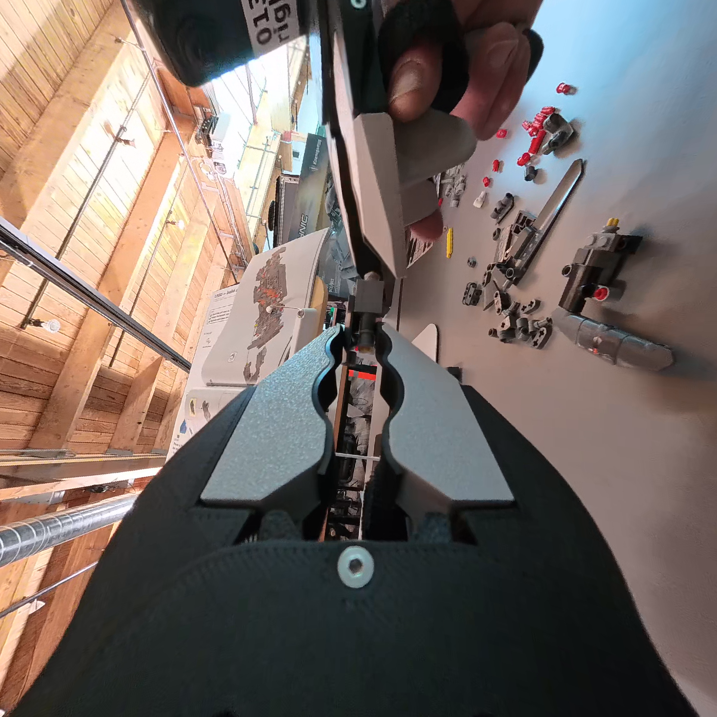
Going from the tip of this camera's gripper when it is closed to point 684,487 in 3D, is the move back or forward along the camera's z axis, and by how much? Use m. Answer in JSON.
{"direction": "back", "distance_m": 0.037}

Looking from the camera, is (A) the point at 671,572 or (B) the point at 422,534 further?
(A) the point at 671,572

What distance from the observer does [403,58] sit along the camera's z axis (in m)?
0.12

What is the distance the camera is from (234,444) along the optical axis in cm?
7.5

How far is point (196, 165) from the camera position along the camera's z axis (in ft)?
15.81

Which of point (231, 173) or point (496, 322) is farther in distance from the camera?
point (231, 173)

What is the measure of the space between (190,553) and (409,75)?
171 mm

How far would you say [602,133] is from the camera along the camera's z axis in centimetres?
18.2

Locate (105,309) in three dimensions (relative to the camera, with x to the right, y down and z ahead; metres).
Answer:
(-2.457, -0.477, 2.921)

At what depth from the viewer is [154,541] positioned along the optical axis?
0.06m

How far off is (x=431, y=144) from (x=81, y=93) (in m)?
4.10

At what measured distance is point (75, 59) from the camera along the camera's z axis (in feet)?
8.78

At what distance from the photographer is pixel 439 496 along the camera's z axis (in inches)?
2.51

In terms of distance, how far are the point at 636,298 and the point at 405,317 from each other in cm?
42.3

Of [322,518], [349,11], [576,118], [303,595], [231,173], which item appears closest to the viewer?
[303,595]

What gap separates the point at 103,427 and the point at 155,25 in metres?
4.94

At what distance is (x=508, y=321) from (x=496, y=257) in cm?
7.5

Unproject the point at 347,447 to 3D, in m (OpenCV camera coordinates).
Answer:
(-0.126, 0.985, 3.325)

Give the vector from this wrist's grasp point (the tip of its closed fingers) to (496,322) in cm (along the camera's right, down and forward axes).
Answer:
(11.8, -1.6, 10.6)

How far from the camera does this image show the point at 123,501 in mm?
3214

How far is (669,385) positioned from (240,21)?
265mm

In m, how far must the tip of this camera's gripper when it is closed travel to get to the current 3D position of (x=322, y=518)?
0.38

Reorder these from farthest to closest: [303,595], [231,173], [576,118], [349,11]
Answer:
[231,173], [576,118], [349,11], [303,595]

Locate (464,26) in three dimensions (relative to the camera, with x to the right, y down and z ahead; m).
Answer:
(0.051, -0.161, 0.146)

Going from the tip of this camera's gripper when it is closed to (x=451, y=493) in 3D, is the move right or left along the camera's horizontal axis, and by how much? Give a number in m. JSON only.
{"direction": "right", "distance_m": 0.020}

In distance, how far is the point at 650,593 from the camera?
11.9 centimetres
